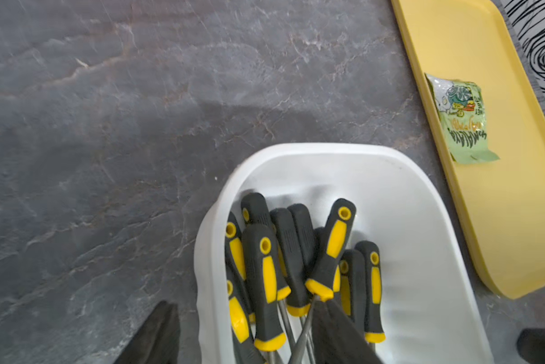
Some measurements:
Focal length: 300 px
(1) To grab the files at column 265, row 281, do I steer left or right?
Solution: Right.
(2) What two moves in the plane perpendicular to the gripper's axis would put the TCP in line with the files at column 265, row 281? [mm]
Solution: 11 mm right and 52 mm down.
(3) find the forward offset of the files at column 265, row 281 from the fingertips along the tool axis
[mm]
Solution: 55 mm.
